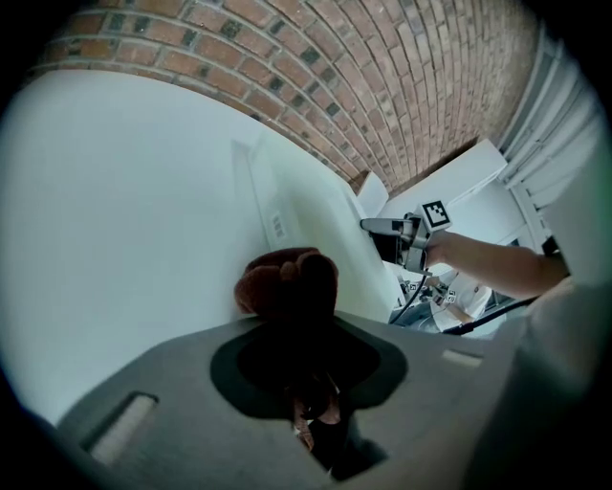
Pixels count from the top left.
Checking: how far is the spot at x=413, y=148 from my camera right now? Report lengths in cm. It's about 64.2 centimetres away.
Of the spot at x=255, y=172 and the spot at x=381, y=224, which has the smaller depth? That would be the spot at x=255, y=172.
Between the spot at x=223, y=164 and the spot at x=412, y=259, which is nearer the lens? The spot at x=223, y=164 is closer.
